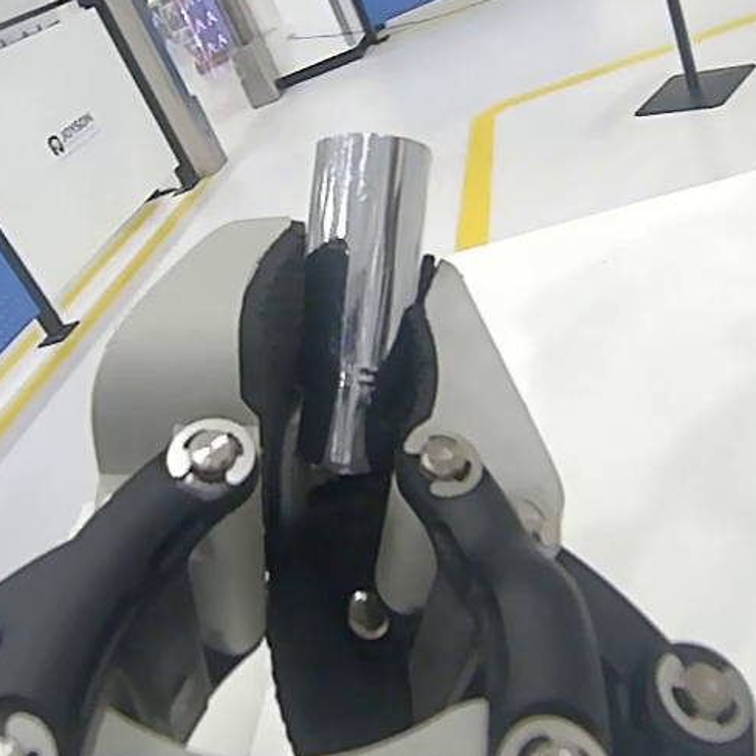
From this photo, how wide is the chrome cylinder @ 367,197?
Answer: I'd estimate 0.015 m.
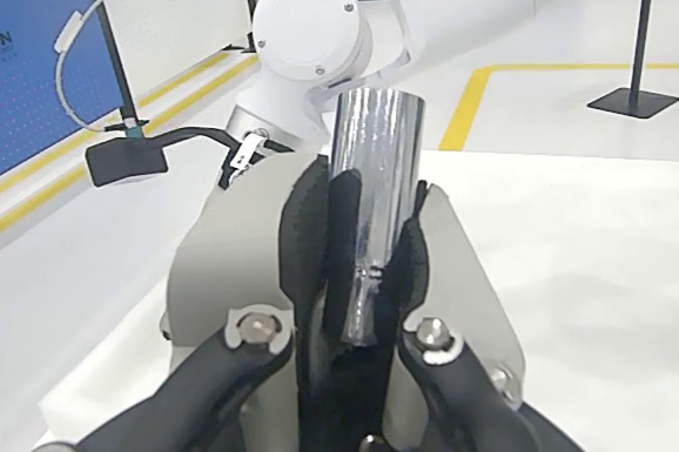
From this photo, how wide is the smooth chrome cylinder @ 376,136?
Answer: I'd estimate 0.016 m.
